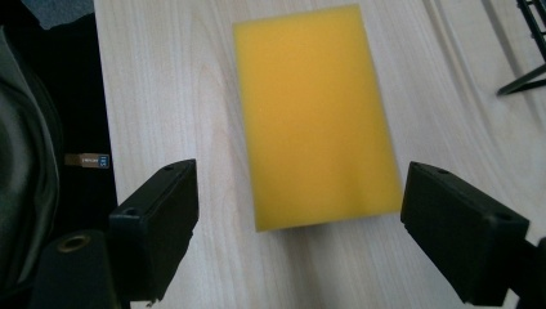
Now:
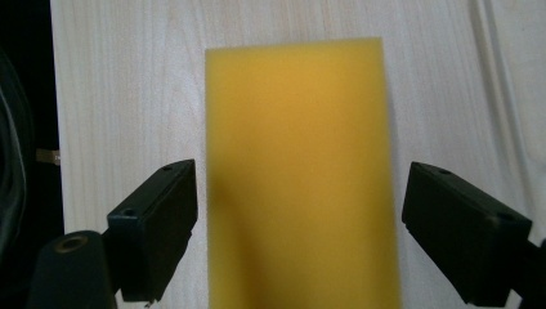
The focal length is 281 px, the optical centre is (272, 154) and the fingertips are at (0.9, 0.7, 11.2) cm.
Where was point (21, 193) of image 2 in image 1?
[55, 191]
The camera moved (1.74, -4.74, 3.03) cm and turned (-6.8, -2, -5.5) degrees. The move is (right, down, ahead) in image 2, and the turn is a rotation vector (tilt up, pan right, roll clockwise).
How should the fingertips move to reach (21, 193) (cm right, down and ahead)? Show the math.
In image 1: (55, 191)
Lens distortion: small
With the camera's turn undone = (55, 191) rotated by (6.8, 2, 5.5) degrees = (70, 137)
Shift in y = 137 - 193 = -56 px
Pixels from centre = 137 - 154 = -17 px
Depth = (focal length · move down - pixels from centre · move ahead) / shift = (281 · (-4.74) - (-17) · 3.03) / (-56) = (-1331.94 - (-51.51)) / (-56) = -1280.43 / (-56) = 22.9 cm
Right of the camera ≈ -20.7 cm
Down from the camera ≈ 3.3 cm
Offset = (right, down, depth) - fingertips = (-20.7, 3.3, 22.9) - (0.9, 0.7, 11.2) = (-21.6, 2.6, 11.7) cm
If I closed now, would that point be between the fingertips? no
